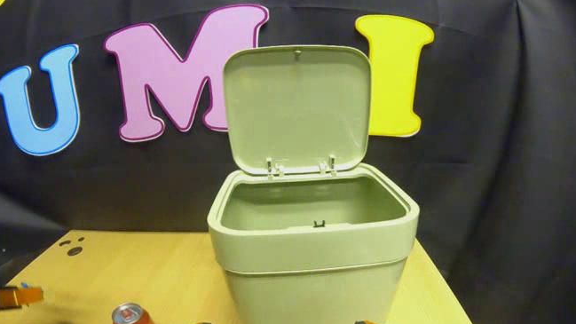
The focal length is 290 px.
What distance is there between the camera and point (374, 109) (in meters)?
0.58

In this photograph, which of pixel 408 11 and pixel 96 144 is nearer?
pixel 408 11

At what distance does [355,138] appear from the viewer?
1.312ft

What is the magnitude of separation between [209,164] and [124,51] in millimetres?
368

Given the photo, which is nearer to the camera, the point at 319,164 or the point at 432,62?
the point at 319,164

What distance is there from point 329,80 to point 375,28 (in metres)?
0.26

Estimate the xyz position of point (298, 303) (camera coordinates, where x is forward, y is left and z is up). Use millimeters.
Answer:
(245, -11, -154)

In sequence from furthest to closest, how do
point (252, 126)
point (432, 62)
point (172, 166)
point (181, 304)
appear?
point (172, 166) → point (432, 62) → point (181, 304) → point (252, 126)

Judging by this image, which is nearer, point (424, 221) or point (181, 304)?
point (181, 304)

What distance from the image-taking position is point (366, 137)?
1.313ft

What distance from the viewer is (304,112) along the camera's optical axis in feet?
1.26

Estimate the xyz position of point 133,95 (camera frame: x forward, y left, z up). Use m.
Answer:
(0.560, 0.339, 0.183)

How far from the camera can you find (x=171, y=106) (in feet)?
1.89

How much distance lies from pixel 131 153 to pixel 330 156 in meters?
0.49

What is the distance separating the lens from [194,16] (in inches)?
19.53

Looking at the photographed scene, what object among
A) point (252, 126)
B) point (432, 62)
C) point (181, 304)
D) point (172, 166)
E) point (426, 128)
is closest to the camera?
point (252, 126)

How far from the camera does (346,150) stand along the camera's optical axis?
1.337ft

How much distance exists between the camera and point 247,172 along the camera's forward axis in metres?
0.41

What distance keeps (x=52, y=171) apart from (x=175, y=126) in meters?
0.46

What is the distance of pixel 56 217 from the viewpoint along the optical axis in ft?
2.50

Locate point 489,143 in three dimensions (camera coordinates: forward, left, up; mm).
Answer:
(600, -510, 79)

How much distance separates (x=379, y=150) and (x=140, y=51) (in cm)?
58.2

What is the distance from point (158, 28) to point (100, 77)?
7.32 inches
